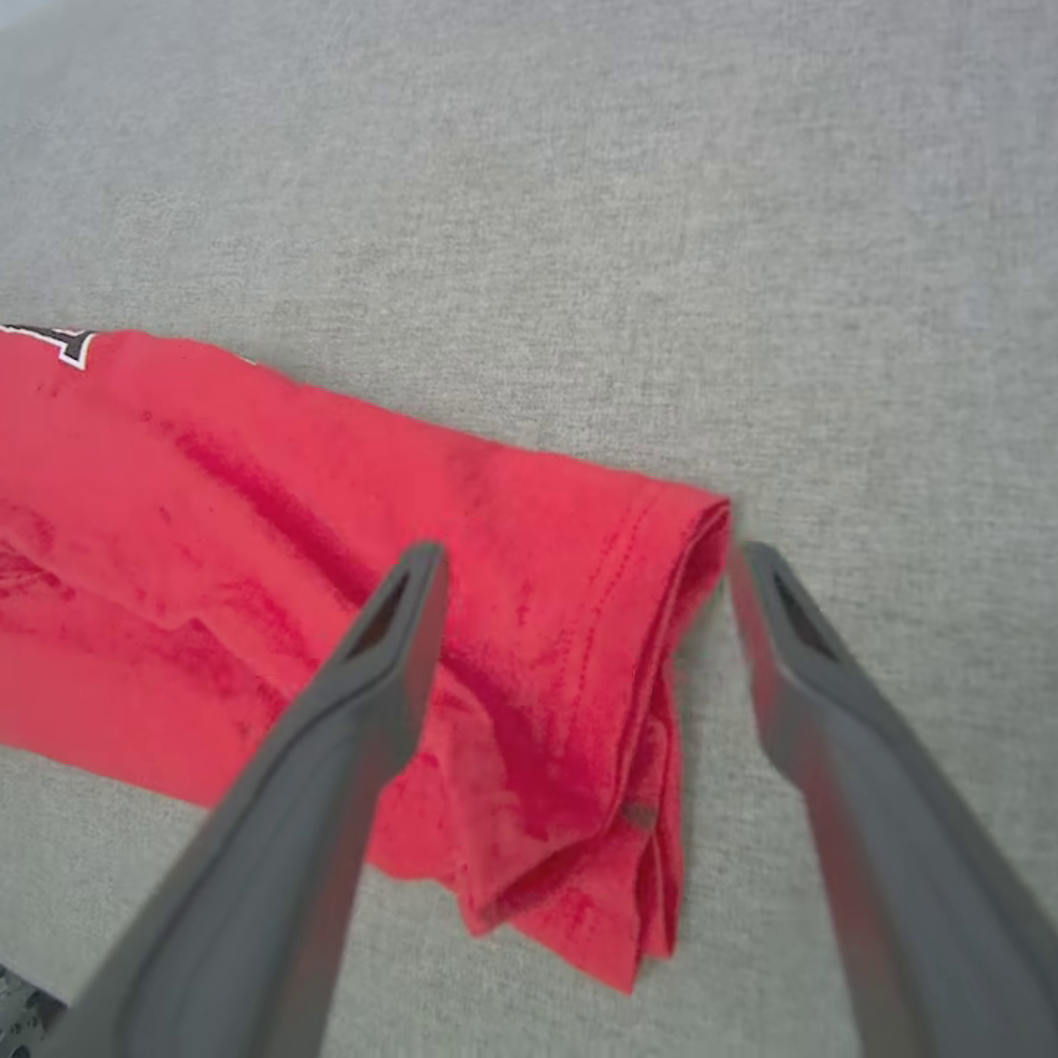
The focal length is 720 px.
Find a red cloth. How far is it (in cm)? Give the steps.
Pixel: (137, 512)
Edges: (180, 797), (322, 391)
Span in the image = sqrt((322 - 180)^2 + (797 - 391)^2) = 430 px
Physical span: about 12.6 cm
Depth = focal length * physical span / span in the image = 720 * 12.6 / 430 = 21.1 cm
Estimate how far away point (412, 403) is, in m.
0.212
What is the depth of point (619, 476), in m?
0.174
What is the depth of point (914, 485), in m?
0.161
